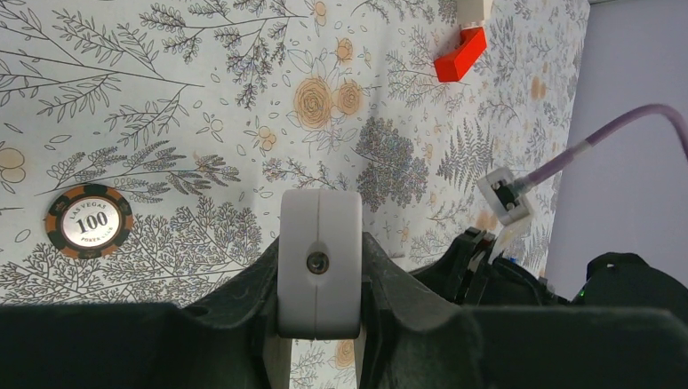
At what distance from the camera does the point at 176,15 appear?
21.4 cm
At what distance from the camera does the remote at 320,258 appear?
9.6 cm
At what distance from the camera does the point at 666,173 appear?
73.5 cm
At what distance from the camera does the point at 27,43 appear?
16.9 cm
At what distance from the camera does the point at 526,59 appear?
59.9 cm
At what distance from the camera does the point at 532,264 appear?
76.6 cm
